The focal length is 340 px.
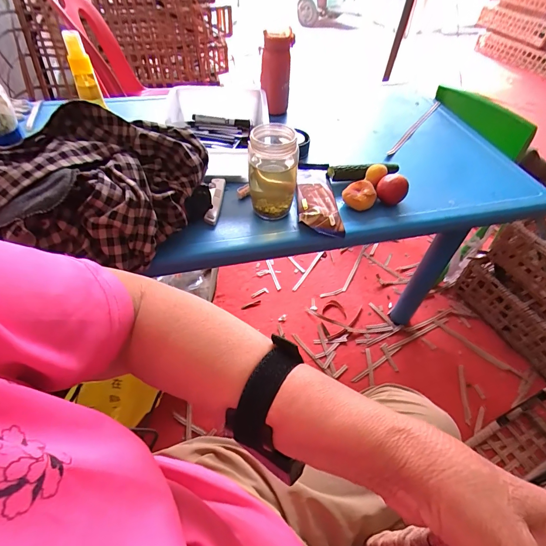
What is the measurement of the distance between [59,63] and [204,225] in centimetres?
95.1

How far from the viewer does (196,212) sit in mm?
563

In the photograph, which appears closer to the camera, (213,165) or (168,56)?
(213,165)

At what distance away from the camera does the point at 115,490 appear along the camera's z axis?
0.578ft

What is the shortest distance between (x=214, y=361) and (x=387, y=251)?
1082 mm

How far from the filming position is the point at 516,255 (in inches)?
38.68

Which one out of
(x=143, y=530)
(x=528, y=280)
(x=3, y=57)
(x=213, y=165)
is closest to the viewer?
(x=143, y=530)

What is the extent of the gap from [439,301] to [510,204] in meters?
0.522

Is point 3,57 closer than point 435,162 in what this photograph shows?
No

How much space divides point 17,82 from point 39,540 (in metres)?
1.367

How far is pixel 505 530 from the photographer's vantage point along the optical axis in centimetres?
17.2

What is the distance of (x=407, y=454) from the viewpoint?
0.651ft

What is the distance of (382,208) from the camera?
62.4 centimetres

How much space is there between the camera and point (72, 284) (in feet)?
0.720

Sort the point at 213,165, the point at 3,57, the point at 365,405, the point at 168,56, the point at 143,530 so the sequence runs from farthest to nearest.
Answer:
the point at 168,56
the point at 3,57
the point at 213,165
the point at 365,405
the point at 143,530

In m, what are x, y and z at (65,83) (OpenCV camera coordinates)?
(-0.684, -0.627, 1.131)

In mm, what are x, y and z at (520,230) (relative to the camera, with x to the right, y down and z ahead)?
(648, -113, 899)

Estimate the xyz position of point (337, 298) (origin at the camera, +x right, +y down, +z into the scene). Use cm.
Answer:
(20.5, 8.1, 109.2)

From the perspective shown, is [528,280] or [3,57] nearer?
[528,280]

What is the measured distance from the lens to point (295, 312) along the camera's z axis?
106.0cm

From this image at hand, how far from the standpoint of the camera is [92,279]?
23.5cm

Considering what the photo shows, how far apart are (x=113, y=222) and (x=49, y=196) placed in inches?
2.71

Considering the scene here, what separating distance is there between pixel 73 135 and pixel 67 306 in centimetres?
35.3
